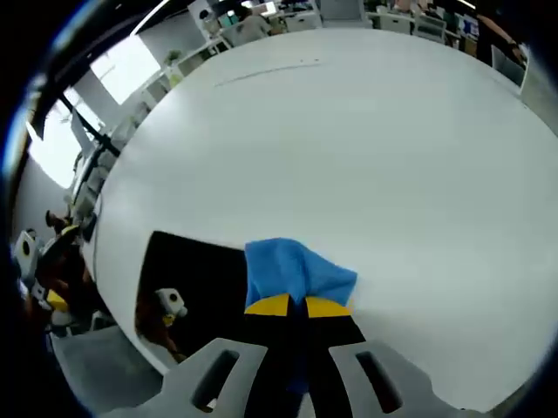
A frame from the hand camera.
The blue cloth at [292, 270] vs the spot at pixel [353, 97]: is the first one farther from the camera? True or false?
False.
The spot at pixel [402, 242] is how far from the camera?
Close to 12.5 centimetres.
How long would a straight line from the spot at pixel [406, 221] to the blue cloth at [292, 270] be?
Close to 10.3 centimetres.
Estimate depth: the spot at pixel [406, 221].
The spot at pixel [406, 221] sits about 13.1 centimetres away.
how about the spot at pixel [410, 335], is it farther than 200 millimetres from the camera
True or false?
False.
